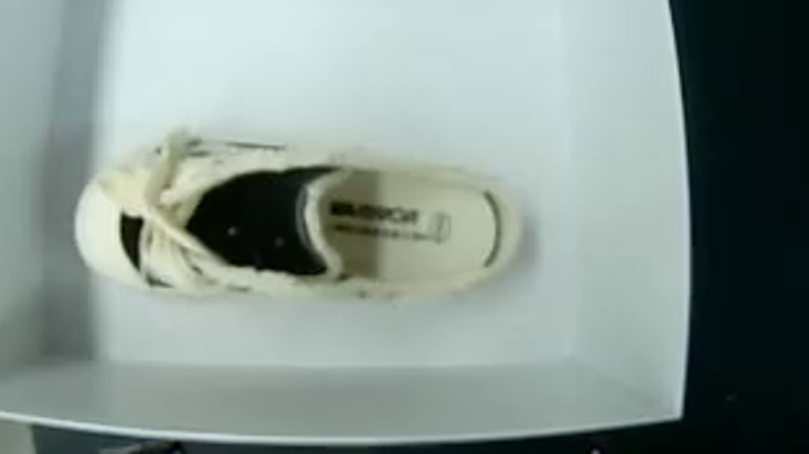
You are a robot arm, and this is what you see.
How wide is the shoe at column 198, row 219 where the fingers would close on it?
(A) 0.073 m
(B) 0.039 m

(A)

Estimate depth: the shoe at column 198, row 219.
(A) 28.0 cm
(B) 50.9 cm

(A)

